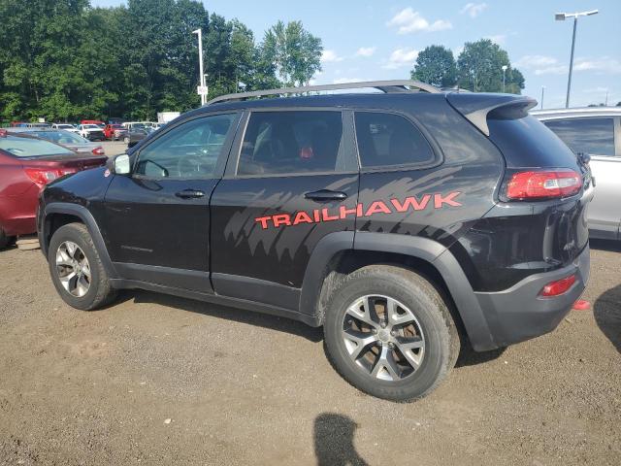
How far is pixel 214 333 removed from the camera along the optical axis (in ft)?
13.0

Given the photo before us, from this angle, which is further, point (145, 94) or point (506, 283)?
point (145, 94)

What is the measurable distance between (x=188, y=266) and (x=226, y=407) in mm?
1126

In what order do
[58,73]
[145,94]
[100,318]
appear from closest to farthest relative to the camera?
[100,318] < [58,73] < [145,94]

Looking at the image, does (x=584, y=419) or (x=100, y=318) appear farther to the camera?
(x=100, y=318)

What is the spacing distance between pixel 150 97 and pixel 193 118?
62.6 m

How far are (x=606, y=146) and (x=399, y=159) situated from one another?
410cm

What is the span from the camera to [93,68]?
53.3m

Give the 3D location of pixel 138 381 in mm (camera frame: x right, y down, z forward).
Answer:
(-1130, 970, 3295)

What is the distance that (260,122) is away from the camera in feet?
11.5

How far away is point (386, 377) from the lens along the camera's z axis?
9.83ft

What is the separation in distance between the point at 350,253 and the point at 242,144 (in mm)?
1123

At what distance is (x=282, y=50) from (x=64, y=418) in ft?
254

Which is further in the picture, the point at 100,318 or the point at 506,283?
the point at 100,318

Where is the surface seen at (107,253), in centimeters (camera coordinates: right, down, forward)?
(-168, 17, 416)

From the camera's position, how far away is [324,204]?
302cm

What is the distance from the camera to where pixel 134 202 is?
3891 millimetres

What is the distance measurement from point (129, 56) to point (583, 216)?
6543cm

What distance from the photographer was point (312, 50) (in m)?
77.5

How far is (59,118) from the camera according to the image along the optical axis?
161 ft

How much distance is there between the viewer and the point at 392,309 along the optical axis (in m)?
2.90

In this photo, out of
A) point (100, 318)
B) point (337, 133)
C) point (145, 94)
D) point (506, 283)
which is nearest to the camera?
point (506, 283)

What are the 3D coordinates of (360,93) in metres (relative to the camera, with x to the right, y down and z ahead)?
(0.32, -0.89, 3.23)
